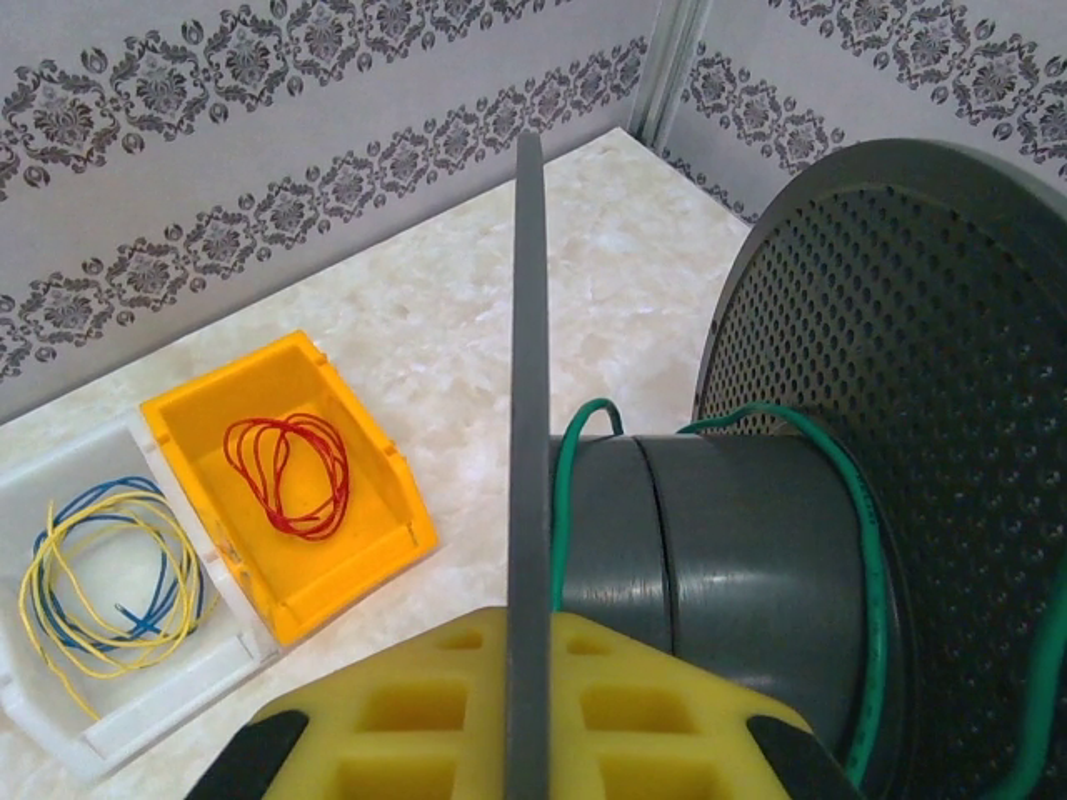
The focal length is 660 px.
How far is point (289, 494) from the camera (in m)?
0.489
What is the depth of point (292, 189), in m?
0.537
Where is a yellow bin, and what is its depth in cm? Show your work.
Location: (297, 582)
Endpoints: (220, 368), (368, 590)
Span in pixels = sqrt((368 - 220)**2 + (590 - 368)**2) = 267 px
Physical span ~ 18.3 cm
Depth = focal length * physical span / span in pixels = 660 * 18.3 / 267 = 45.2 cm
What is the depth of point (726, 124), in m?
0.729
